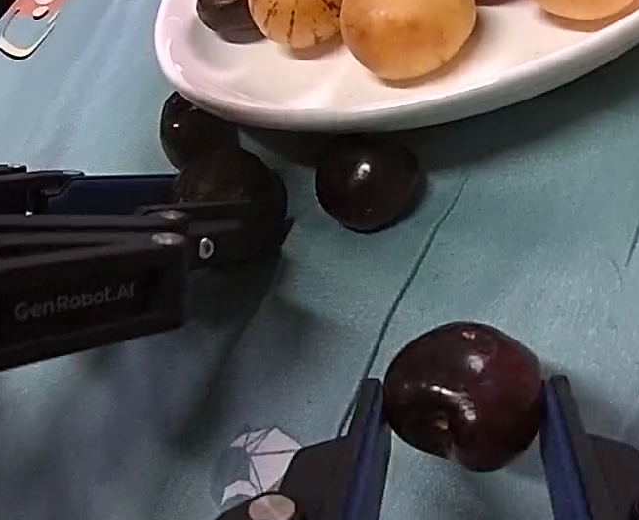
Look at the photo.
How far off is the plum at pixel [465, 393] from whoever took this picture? Approx. 110 millimeters
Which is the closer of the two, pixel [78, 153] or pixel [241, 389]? Pixel [241, 389]
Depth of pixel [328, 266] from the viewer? Approx. 186 millimeters
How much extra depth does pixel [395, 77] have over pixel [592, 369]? Approx. 57 millimeters
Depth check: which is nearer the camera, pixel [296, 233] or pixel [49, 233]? Pixel [49, 233]
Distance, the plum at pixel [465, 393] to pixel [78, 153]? Approx. 249 millimeters
